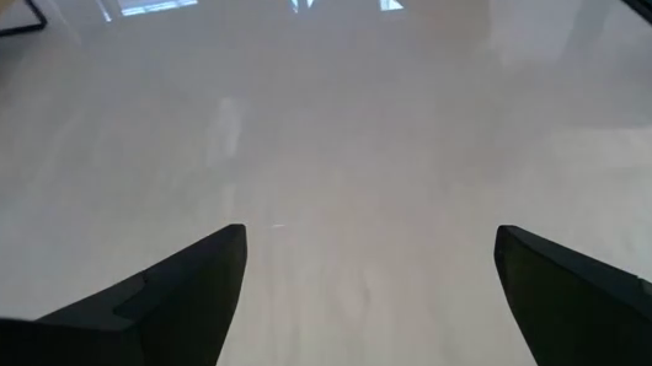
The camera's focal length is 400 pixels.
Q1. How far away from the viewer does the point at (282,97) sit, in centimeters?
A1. 27.5 cm.

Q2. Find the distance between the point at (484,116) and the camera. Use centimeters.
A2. 24.5 cm.

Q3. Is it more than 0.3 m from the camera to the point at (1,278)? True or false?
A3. False.

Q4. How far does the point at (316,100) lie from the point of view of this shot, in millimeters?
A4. 270 mm.

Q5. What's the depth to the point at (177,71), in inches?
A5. 12.2 in.

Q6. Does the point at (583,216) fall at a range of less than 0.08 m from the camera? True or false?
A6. False.

